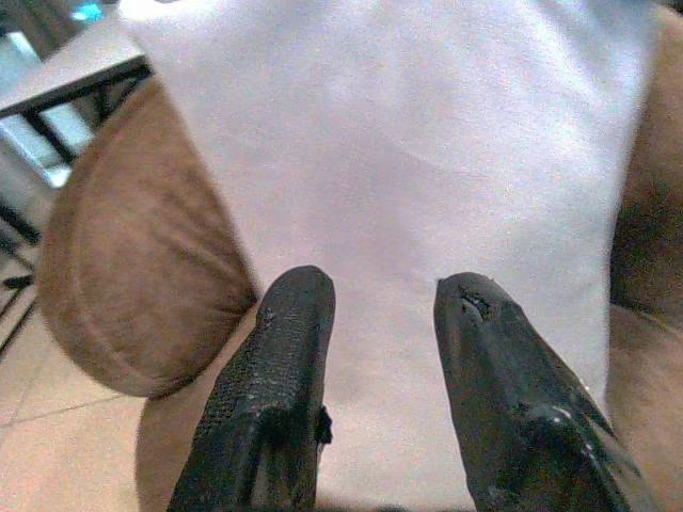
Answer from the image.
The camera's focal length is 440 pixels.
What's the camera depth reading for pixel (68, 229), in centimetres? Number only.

54.8

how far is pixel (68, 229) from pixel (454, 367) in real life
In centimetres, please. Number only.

59.6

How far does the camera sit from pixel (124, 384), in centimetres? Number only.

58.2

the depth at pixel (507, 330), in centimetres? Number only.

7.0

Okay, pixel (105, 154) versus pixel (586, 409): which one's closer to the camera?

pixel (586, 409)

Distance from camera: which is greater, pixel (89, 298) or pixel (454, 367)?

pixel (89, 298)

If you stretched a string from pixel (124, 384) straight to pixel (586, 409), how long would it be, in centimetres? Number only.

63.6

